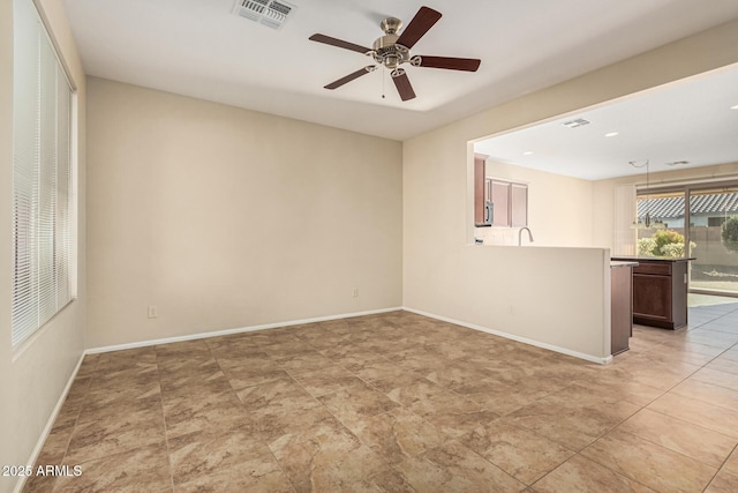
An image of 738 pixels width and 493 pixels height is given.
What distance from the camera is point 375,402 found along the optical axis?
254 centimetres

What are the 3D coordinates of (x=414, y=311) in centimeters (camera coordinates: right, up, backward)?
(72, -102, -557)

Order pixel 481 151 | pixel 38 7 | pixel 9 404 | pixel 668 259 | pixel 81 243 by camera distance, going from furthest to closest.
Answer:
1. pixel 481 151
2. pixel 668 259
3. pixel 81 243
4. pixel 38 7
5. pixel 9 404

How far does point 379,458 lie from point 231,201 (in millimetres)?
3415

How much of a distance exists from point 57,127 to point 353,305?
385 centimetres

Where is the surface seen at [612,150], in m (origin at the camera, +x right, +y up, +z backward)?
(4.17, 1.64, -6.06)

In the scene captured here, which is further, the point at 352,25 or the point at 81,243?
the point at 81,243

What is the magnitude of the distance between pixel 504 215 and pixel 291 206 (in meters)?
4.32

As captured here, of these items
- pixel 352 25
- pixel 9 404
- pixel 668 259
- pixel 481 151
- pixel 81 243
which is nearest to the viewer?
pixel 9 404

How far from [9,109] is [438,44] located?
9.09ft

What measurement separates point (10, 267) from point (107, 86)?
2.91m

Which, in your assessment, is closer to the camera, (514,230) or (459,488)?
(459,488)

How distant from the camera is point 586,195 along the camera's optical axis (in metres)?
8.93

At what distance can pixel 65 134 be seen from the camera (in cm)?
280

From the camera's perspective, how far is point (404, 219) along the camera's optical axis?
5828 millimetres

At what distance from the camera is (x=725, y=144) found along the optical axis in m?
5.64

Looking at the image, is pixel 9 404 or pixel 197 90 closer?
pixel 9 404

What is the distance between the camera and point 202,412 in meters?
2.39

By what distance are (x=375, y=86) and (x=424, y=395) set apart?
3020 millimetres

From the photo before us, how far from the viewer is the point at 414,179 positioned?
5594 mm

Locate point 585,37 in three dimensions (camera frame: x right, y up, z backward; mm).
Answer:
(1720, 1660, -2818)

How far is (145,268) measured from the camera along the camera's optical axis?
3.84m

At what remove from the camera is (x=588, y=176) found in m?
8.45
